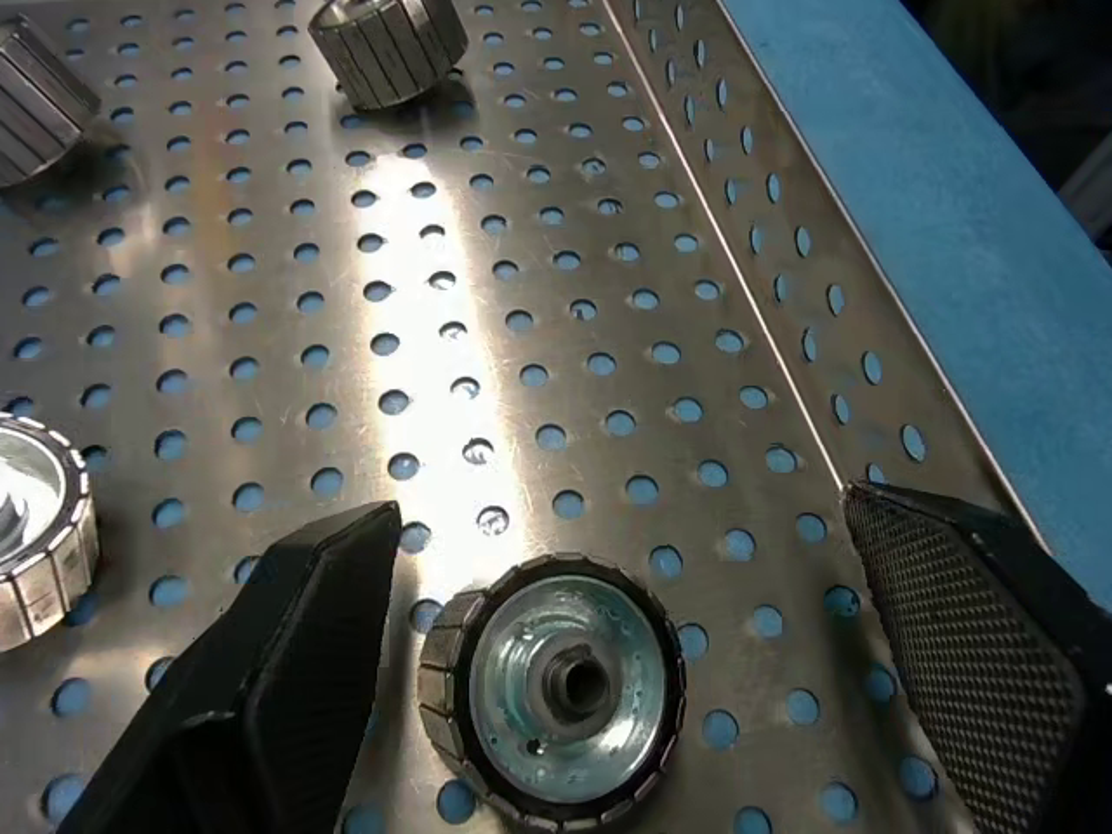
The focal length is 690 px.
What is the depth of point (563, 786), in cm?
8.7
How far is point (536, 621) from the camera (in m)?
0.092
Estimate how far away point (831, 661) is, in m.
0.109
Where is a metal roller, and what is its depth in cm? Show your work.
Location: (388, 51)
Edge pixels: (324, 54), (461, 54)
Size in pixels = 461 - 324 = 137 px
Actual size: about 3.2 cm
Distance from the camera = focal length * actual size / size in pixels = 690 * 3.2 / 137 = 16.1 cm
